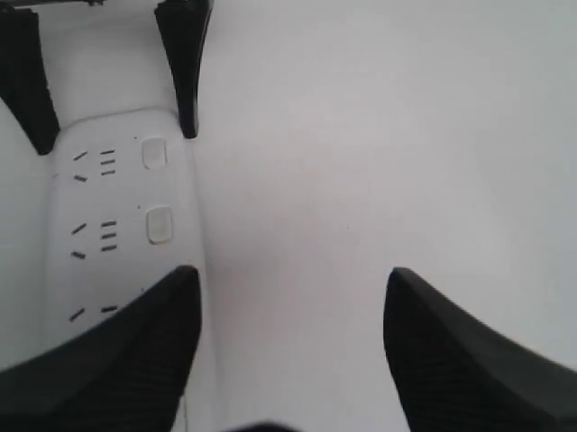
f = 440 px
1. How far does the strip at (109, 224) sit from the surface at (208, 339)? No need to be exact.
Around 0.08 meters.
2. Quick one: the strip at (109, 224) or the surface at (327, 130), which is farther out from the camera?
It's the surface at (327, 130).
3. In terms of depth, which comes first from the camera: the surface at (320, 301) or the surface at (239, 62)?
The surface at (320, 301) is nearer.
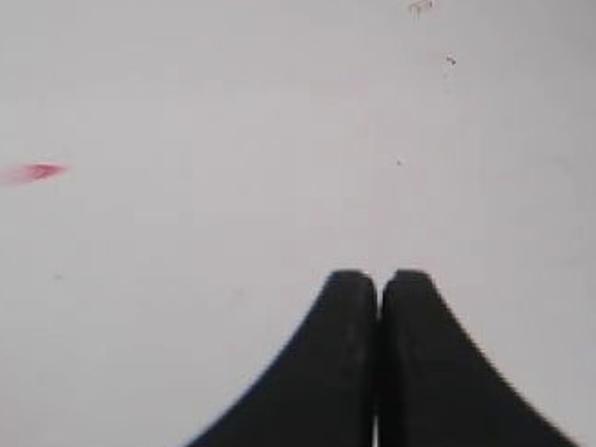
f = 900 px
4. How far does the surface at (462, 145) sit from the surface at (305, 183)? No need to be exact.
Around 0.08 meters.
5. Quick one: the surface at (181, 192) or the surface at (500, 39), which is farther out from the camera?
It's the surface at (500, 39).
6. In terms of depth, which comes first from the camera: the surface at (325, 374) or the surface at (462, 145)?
The surface at (325, 374) is nearer.
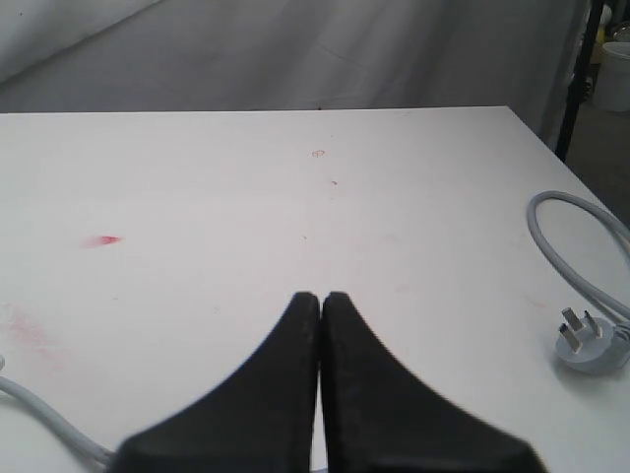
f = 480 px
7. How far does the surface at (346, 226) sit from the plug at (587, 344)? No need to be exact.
Around 0.21 meters.
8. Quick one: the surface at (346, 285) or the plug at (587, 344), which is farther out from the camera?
It's the surface at (346, 285).
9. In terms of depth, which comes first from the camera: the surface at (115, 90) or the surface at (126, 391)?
The surface at (126, 391) is nearer.
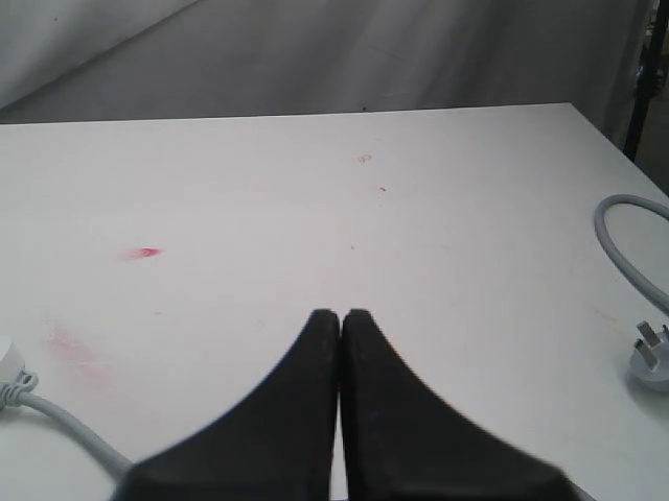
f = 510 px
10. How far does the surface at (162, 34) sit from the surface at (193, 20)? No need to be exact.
Around 0.06 meters.
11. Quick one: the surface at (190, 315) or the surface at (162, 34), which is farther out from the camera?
It's the surface at (162, 34).
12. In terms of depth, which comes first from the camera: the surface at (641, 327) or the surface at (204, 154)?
The surface at (641, 327) is nearer.
